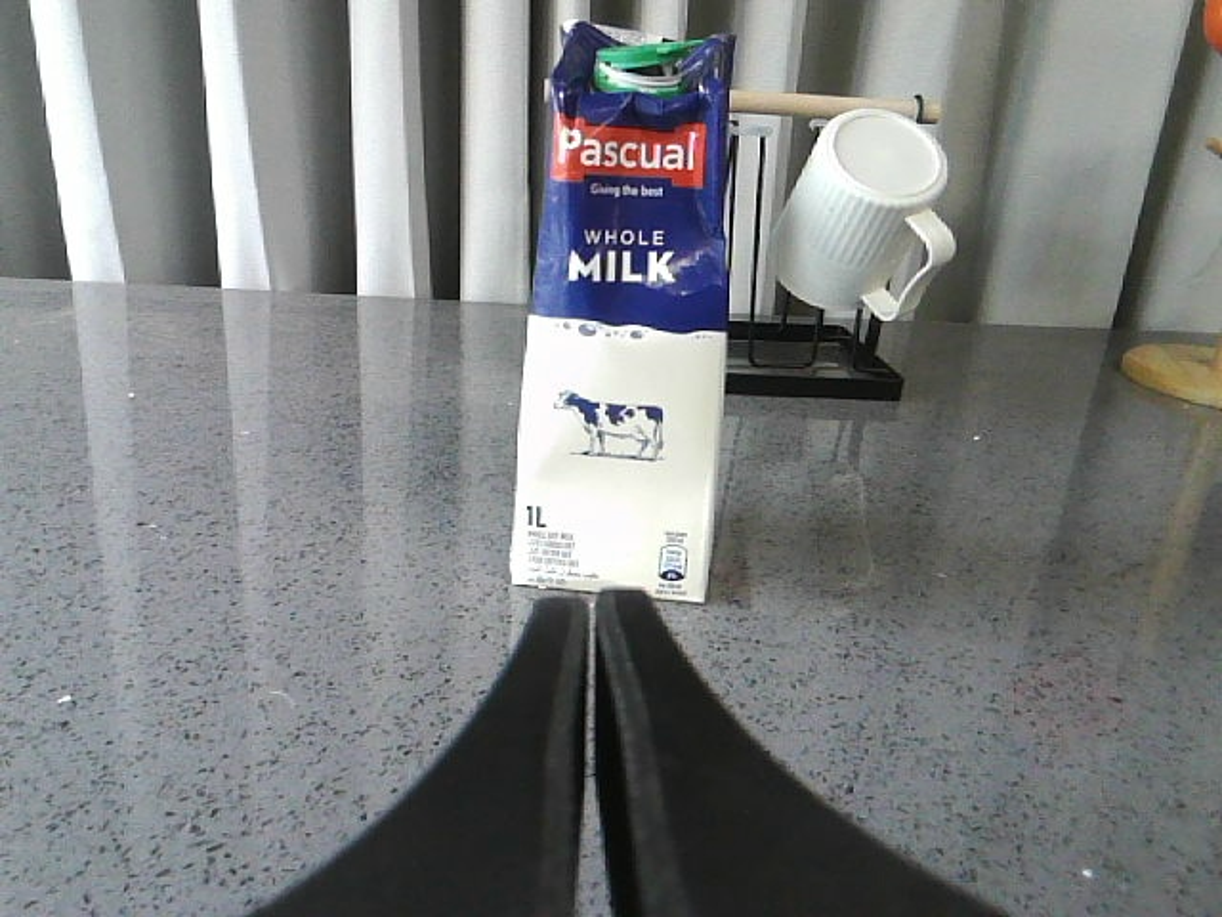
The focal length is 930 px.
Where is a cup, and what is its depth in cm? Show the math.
Position in the image: (871, 180)
Edges: (829, 311), (918, 127)
Apparent span = √((918 - 829)² + (311 - 127)²) = 204 px
True span ≈ 11.8 cm
Distance from the camera = focal length × true span / apparent span = 930 × 11.8 / 204 = 53.8 cm
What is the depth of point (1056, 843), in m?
0.255
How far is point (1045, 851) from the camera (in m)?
0.253
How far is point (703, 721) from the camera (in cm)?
8.1
